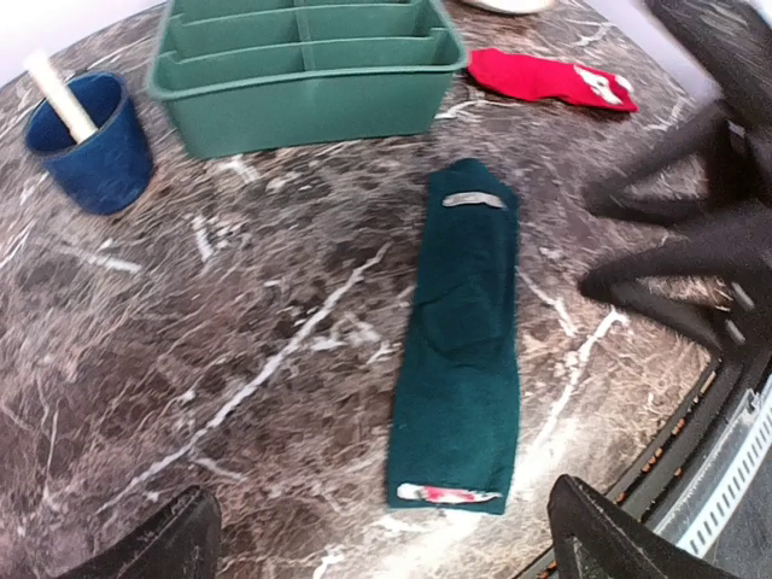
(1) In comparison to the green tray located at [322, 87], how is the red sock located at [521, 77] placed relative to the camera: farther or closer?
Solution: farther
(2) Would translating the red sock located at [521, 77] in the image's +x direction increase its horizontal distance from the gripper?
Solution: yep
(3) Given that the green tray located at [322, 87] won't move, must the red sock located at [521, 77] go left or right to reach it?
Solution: left
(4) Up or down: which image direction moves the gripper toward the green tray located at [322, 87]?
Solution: up
